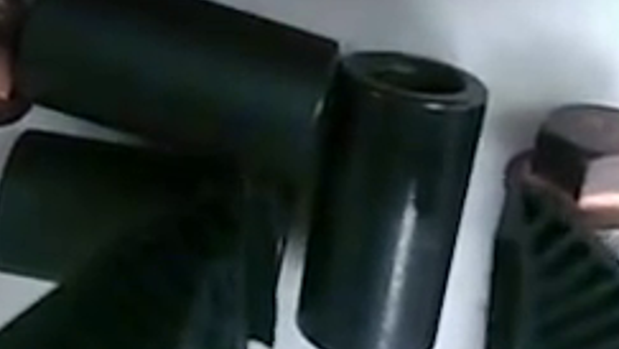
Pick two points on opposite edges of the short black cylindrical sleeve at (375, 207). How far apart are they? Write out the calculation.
Physical size ≈ 1.7 cm
Edge pixels: (314, 193), (459, 226)
Size in pixels = √((459 − 314)² + (226 − 193)²) = 149 px
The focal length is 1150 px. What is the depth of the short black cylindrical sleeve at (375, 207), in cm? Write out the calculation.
Distance = focal length × physical size ÷ size in pixels = 1150 × 1.7 ÷ 149 = 13.1 cm
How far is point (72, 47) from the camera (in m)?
0.13
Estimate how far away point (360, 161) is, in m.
0.12
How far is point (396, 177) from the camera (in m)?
0.12
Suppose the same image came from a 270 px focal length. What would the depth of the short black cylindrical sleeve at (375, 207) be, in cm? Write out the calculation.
Distance = focal length × physical size ÷ size in pixels = 270 × 1.7 ÷ 149 = 3.1 cm
